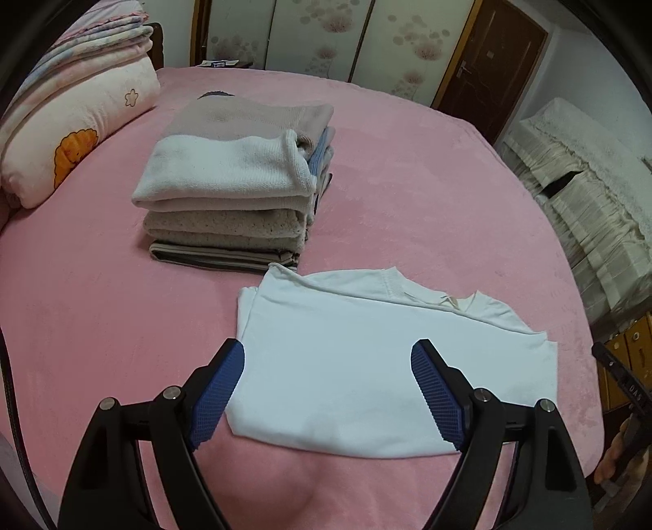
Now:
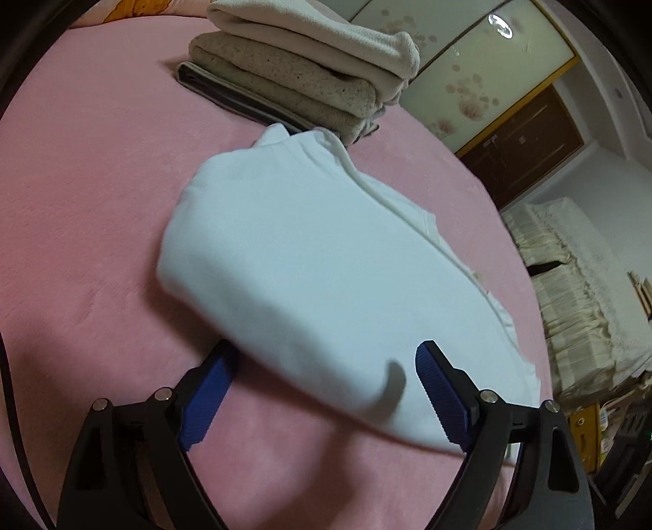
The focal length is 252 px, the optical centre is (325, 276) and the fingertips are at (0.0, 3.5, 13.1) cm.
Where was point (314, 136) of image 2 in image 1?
[272, 275]
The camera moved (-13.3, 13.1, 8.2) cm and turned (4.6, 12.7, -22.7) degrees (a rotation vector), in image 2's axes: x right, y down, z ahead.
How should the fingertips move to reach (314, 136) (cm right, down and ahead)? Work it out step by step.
In image 1: (272, 275)
Lens distortion: too large to triangulate
Depth: about 21.7 cm
Right of the camera: about -1.0 cm
Down from the camera: about -13.5 cm
Offset = (right, down, depth) - fingertips = (-1.0, -13.5, 21.7) - (0.0, 3.5, 13.1) = (-1.0, -17.0, 8.6) cm
Is that point where the fingertips would close? no
